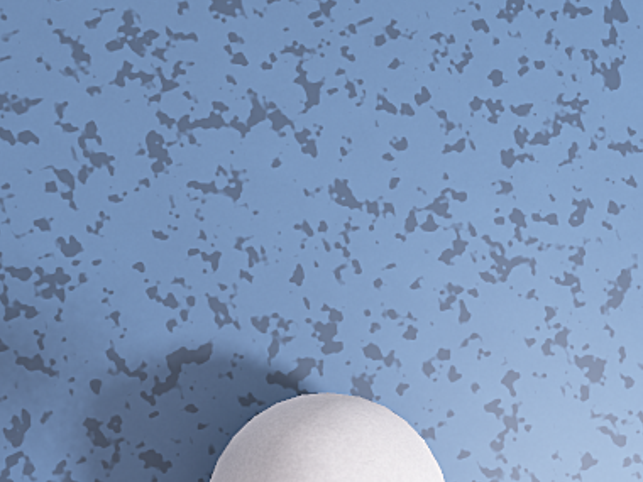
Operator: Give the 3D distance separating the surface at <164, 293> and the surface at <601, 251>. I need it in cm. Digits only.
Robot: 12.3
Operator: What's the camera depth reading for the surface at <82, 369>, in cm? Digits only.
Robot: 24.6
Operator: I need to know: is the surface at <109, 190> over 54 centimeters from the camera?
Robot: no
